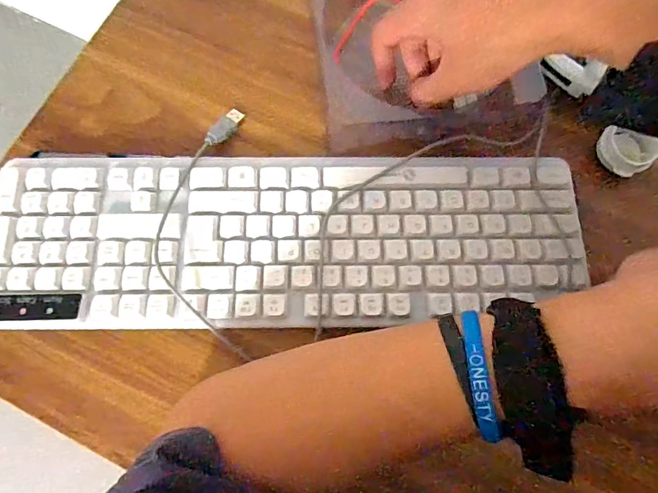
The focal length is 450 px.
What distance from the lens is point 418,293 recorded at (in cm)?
31.4

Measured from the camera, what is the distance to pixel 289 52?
38.5 cm

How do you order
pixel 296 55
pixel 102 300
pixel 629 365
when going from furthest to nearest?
pixel 296 55 > pixel 102 300 > pixel 629 365

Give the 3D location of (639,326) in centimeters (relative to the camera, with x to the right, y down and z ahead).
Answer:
(13.0, 3.4, 18.8)

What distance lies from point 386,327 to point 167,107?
0.254m

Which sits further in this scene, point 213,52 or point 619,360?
point 213,52

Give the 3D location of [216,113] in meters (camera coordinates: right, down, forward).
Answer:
(-0.093, -0.110, 0.371)

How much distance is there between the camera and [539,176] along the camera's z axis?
0.330 meters

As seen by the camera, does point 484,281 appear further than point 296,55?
No

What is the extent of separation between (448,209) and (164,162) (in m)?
0.212

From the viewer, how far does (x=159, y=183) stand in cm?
32.6

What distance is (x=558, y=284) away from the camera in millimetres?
308

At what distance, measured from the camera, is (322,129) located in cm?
35.5

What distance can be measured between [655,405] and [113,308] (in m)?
0.303

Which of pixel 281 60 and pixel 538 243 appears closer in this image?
pixel 538 243

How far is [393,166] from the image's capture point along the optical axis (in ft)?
1.093

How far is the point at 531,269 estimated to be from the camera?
31.0 centimetres

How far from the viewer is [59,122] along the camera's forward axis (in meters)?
0.366

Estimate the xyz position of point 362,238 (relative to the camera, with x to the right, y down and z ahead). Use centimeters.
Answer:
(2.4, -0.6, 31.8)

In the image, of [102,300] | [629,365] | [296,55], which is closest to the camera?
[629,365]

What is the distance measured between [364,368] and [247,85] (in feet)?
0.821

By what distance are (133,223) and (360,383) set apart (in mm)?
195

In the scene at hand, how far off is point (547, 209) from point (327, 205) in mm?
158
